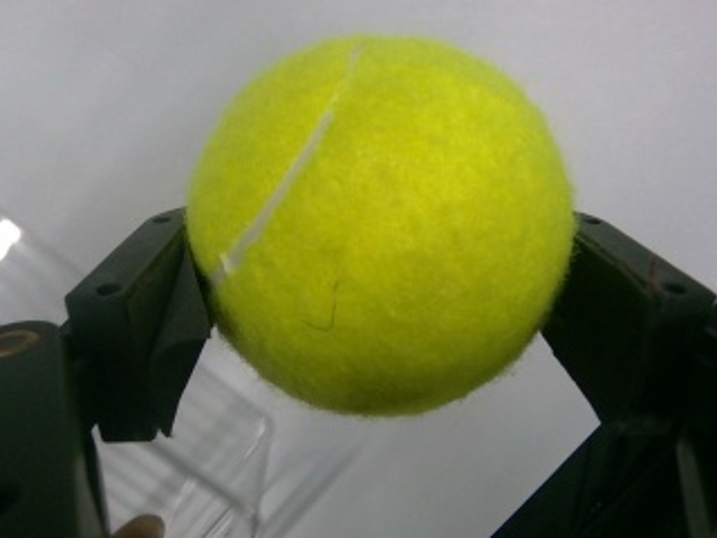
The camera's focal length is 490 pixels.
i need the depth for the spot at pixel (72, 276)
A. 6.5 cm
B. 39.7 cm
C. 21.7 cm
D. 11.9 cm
C
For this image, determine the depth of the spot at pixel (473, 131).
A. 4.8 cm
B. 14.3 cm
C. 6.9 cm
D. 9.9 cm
C
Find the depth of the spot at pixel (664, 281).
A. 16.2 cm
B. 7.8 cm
B
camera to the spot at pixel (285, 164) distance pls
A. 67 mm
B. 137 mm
A
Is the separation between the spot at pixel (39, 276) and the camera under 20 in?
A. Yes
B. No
A
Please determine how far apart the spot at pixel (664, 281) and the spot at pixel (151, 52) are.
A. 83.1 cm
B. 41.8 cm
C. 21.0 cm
C
